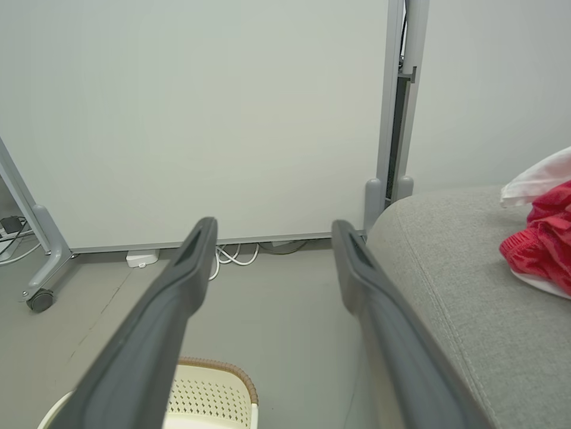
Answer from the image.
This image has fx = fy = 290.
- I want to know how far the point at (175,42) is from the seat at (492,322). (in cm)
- 70.0 cm
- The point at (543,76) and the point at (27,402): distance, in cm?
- 130.5 cm
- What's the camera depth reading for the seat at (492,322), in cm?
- 25.8 cm
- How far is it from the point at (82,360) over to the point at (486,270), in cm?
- 80.1 cm
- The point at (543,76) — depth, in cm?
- 61.6 cm
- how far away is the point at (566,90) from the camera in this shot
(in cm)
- 63.0 cm
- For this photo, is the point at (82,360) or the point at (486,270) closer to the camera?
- The point at (486,270)
